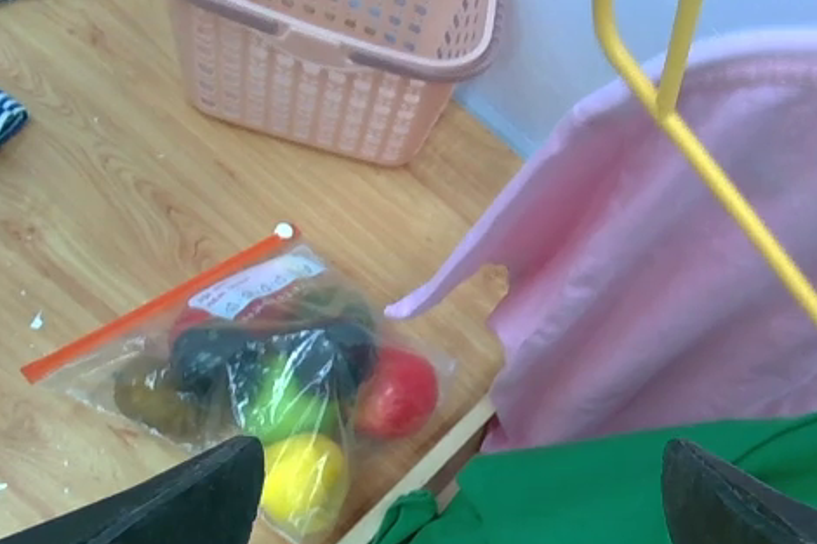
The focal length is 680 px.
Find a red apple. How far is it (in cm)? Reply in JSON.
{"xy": [398, 397], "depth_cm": 54.0}
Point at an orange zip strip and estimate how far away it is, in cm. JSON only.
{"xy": [44, 367], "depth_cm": 47.3}
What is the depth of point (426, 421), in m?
0.579
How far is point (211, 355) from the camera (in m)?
0.475
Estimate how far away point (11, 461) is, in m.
0.497
